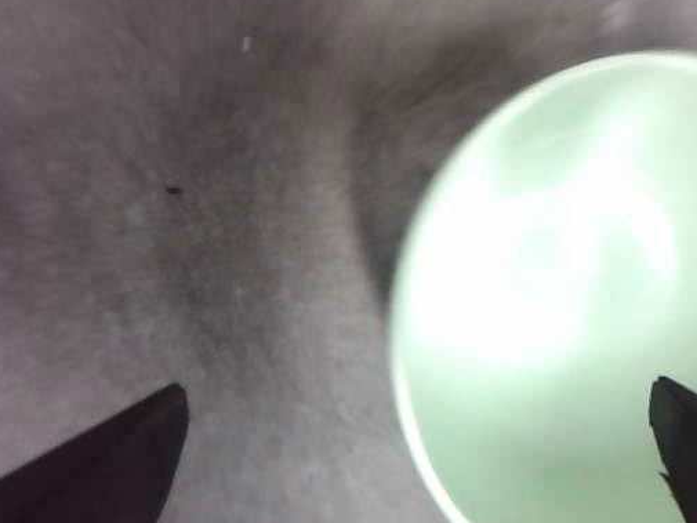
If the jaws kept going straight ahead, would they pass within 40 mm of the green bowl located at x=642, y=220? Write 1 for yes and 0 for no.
0
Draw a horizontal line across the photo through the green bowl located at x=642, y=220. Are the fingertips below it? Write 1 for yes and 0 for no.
1.
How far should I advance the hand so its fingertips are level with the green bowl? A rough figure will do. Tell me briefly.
96 mm ahead.
